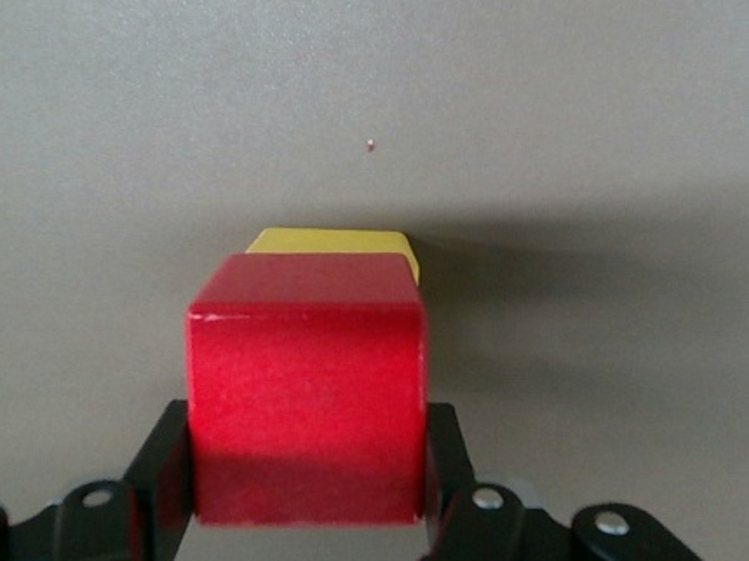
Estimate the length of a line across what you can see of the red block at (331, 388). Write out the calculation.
Actual size ≈ 4.7 cm
Endpoints: (190, 388), (424, 388)
Size in the image = 424 - 190 = 234 px
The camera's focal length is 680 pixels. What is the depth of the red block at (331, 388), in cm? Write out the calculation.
Distance = focal length * actual size / size in the image = 680 * 4.7 / 234 = 13.7 cm
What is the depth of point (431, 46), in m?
0.225
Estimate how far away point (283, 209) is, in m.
0.231
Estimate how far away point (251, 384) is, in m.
0.136
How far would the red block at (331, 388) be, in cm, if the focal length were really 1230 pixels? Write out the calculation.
Distance = focal length * actual size / size in the image = 1230 * 4.7 / 234 = 24.7 cm
